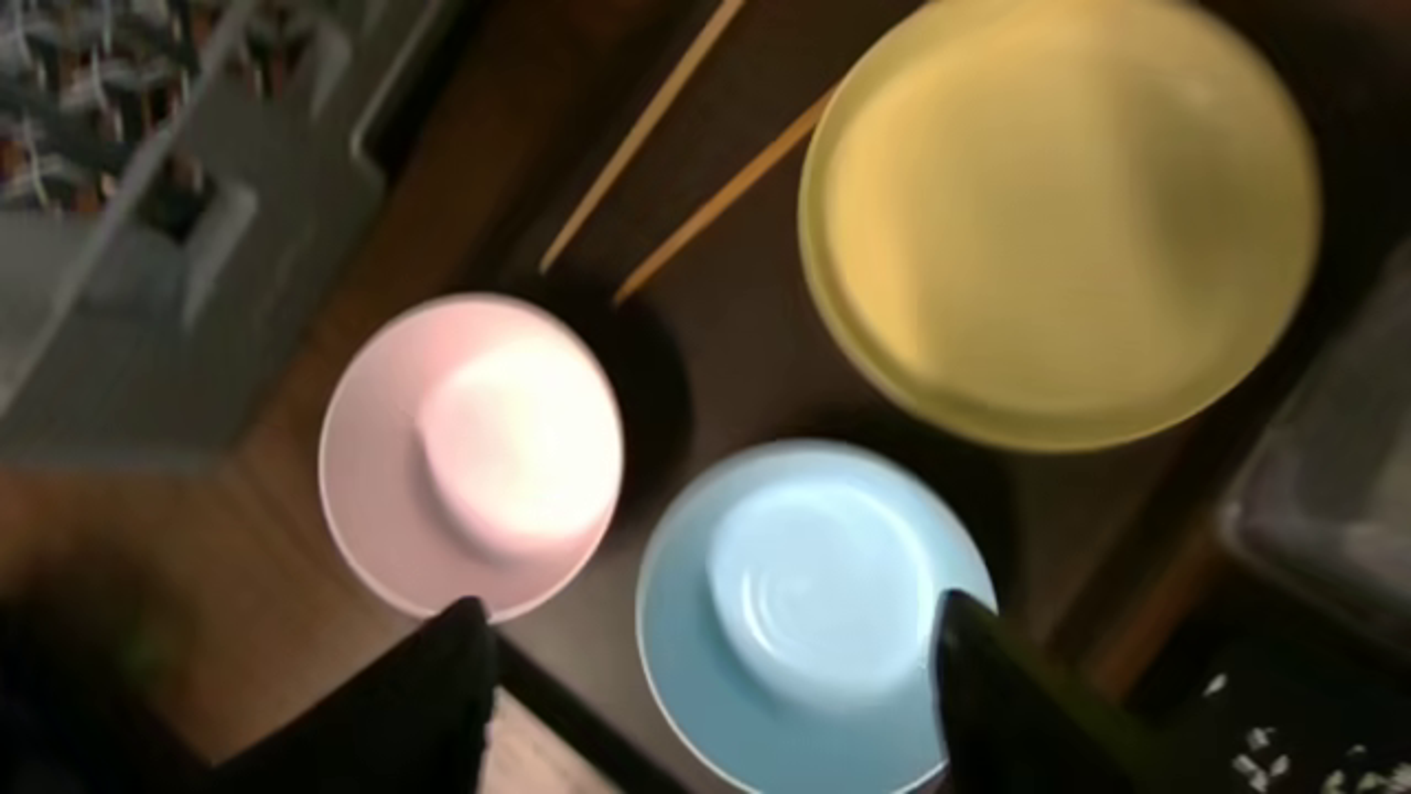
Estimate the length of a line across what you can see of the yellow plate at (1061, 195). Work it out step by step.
Actual span ≈ 18.5 cm
Edge pixels: (801, 226), (1317, 226)
Span in pixels = 1317 - 801 = 516 px
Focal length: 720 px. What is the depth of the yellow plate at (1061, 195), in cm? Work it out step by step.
Depth = focal length × actual span / span in pixels = 720 × 18.5 / 516 = 25.8 cm
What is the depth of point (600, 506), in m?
0.286
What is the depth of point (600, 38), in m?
0.327
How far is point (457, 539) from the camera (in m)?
0.301
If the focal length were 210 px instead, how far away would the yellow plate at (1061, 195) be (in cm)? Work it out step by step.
Depth = focal length × actual span / span in pixels = 210 × 18.5 / 516 = 7.5 cm
